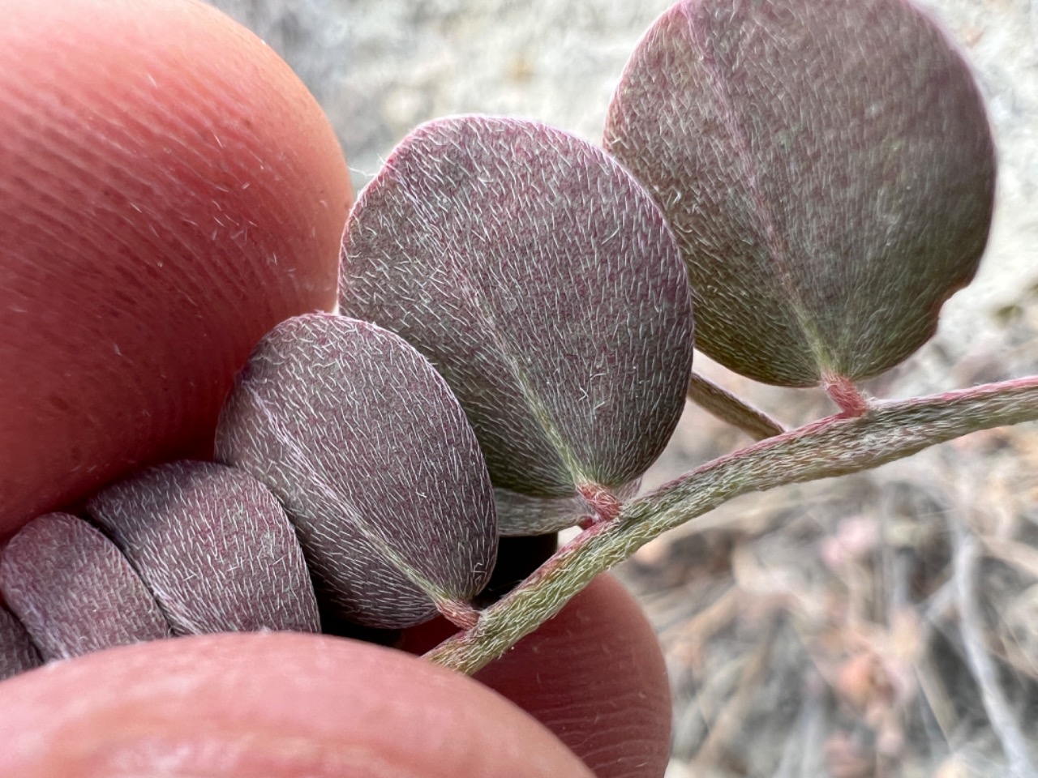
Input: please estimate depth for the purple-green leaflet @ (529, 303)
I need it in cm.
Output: 3.8 centimeters
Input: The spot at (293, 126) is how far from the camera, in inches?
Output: 1.8 inches
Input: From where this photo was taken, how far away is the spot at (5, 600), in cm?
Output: 4.2 centimeters
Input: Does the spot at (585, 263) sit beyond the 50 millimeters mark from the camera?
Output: no
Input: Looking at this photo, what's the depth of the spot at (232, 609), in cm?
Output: 3.9 centimeters
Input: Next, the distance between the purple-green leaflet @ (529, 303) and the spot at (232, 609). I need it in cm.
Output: 1.2 centimeters
